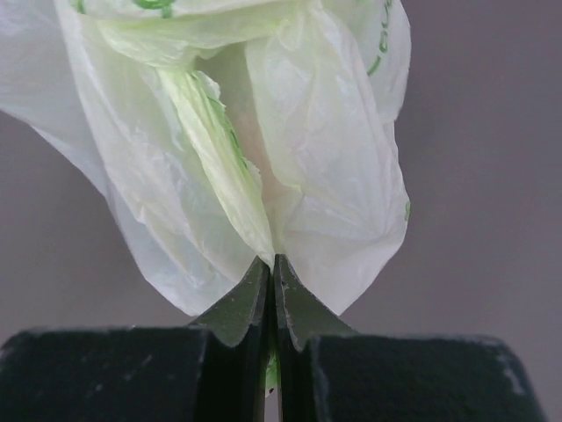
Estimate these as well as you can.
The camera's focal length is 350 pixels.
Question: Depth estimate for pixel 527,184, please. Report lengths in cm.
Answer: 29.4

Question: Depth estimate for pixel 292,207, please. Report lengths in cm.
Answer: 17.9

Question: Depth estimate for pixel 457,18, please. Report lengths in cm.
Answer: 27.7

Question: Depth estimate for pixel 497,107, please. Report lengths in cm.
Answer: 28.6

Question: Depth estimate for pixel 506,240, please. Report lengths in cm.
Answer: 29.6

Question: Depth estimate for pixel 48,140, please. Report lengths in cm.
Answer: 24.9

